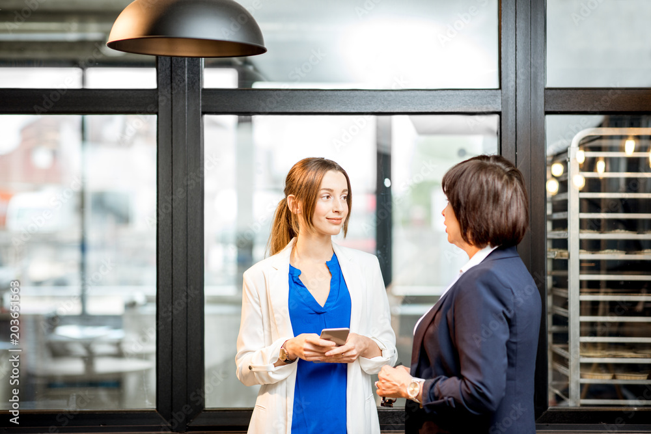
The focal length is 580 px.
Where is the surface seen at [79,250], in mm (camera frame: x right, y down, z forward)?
(-1273, 172, 3000)

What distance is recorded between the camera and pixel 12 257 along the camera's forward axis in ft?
9.82

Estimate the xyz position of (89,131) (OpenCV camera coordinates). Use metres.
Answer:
(-1.21, -0.44, 2.98)

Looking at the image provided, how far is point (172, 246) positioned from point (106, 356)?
0.71 meters

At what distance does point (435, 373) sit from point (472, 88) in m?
1.75

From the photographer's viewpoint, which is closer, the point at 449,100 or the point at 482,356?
the point at 482,356

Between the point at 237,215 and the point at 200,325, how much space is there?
587 mm

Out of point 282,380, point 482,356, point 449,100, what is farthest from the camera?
point 449,100

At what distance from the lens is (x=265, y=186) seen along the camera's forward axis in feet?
9.93

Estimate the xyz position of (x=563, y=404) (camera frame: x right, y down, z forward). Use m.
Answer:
(1.17, 0.93, 2.87)

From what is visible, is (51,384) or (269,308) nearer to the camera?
(269,308)

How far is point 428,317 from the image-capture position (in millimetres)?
1574

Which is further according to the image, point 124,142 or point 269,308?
point 124,142

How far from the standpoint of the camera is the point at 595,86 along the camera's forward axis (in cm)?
289

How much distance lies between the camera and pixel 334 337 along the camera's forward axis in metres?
1.78

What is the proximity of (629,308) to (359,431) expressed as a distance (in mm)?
1695

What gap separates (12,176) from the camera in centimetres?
301

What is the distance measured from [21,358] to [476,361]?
249 cm

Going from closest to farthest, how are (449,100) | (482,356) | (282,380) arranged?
(482,356)
(282,380)
(449,100)

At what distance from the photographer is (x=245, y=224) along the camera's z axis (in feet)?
9.87

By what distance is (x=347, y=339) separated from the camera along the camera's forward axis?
1871mm

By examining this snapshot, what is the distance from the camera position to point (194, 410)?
2834 mm

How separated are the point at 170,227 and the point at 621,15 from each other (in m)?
2.50
